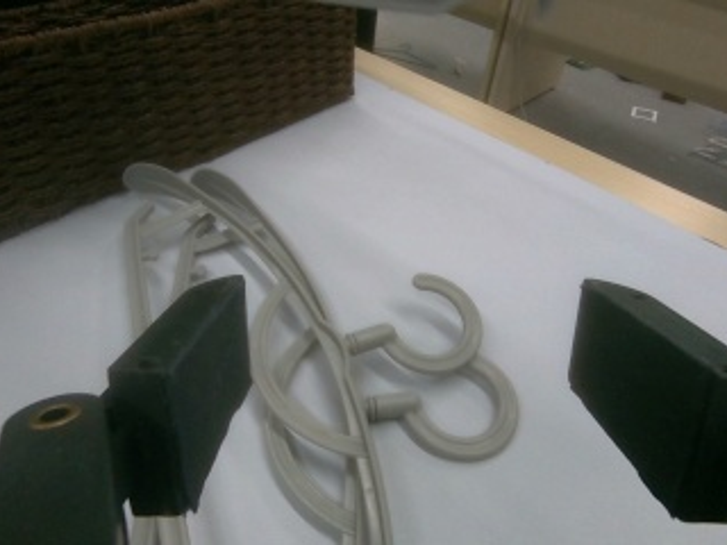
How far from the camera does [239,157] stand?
16.83 inches

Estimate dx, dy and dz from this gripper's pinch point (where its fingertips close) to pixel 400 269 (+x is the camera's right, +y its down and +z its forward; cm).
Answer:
(1.7, -1.1, 23.0)

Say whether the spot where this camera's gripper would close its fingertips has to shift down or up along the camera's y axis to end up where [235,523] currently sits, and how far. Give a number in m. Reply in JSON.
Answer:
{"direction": "down", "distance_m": 0.103}

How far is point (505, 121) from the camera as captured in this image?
54.5 centimetres

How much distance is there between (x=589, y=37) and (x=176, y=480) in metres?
1.79

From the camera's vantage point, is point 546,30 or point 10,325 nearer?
point 10,325

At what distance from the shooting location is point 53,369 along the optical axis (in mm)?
269

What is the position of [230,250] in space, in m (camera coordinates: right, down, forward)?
(-0.092, -0.015, 0.344)

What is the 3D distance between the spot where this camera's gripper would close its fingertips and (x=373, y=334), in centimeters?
16.1

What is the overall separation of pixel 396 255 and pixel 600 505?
193 mm

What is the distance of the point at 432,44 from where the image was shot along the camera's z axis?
7.813 ft

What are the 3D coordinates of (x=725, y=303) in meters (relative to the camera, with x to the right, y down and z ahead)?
(0.250, 0.021, 0.337)

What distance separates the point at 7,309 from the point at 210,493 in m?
0.18

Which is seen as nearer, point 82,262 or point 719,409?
point 719,409

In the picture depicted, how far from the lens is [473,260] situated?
13.91 inches

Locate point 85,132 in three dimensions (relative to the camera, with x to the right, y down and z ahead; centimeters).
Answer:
(-19.1, -9.6, 33.8)

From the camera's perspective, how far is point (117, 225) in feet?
1.17

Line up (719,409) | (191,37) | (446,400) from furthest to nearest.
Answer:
(191,37), (446,400), (719,409)

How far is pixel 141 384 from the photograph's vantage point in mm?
66

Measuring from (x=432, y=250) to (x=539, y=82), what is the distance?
1.91 meters

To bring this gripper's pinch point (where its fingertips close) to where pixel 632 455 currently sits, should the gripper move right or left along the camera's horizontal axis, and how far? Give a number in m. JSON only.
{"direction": "right", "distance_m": 0.037}

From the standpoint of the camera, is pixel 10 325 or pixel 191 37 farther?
pixel 191 37

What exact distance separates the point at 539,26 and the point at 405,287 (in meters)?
1.61

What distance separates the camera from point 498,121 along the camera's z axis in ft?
1.78

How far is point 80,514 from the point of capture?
0.05 m

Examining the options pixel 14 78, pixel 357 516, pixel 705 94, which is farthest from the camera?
pixel 705 94

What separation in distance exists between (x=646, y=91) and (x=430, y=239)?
2265 millimetres
